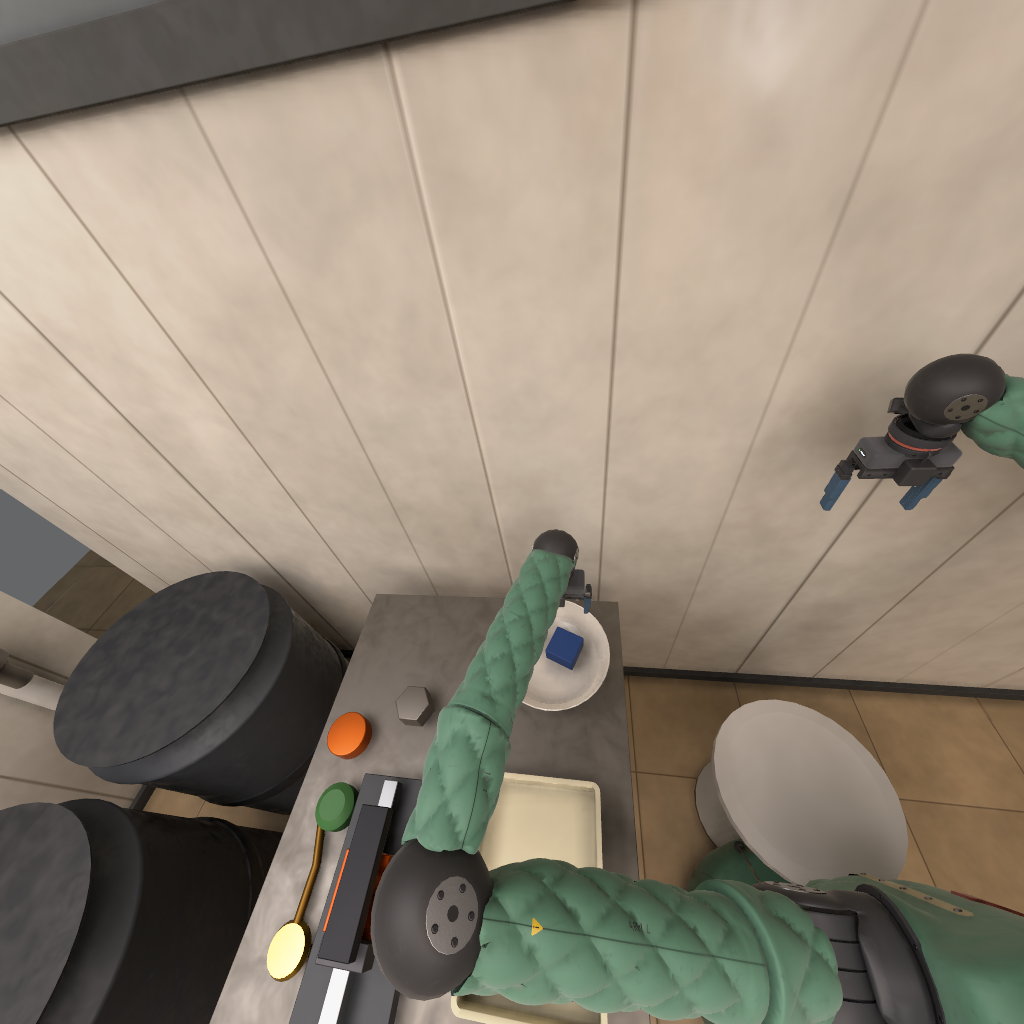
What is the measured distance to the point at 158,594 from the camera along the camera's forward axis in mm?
1238

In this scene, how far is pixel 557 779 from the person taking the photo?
764 millimetres

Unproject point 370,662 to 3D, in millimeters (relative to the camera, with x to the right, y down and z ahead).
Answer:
(-369, 393, 1029)

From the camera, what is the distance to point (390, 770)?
855 mm

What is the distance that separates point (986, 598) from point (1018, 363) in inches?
31.77

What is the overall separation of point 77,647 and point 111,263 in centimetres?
143.4

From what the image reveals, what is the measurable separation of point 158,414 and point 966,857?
8.430 feet

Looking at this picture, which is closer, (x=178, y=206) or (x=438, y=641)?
(x=178, y=206)

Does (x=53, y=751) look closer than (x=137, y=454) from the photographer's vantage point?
No

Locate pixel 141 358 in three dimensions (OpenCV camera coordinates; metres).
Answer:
(-0.757, -0.314, 0.805)

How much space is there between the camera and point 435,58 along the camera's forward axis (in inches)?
18.04

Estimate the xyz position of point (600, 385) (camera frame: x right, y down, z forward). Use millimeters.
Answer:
(165, -237, 737)

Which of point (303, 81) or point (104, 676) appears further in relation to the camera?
point (104, 676)

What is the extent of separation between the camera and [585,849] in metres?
0.724

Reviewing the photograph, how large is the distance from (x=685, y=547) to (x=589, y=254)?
2.476ft

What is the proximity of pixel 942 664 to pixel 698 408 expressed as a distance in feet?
4.846

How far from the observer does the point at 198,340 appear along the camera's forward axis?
2.496ft

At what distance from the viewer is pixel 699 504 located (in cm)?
93.3

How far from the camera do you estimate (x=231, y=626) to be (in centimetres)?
112.0

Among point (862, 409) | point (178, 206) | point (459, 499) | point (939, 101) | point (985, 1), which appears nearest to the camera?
point (985, 1)

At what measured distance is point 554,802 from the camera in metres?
0.777

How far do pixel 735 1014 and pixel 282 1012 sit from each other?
70.4 cm

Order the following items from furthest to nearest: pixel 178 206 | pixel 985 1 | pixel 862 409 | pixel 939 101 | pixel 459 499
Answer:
pixel 459 499 > pixel 862 409 > pixel 178 206 > pixel 939 101 > pixel 985 1
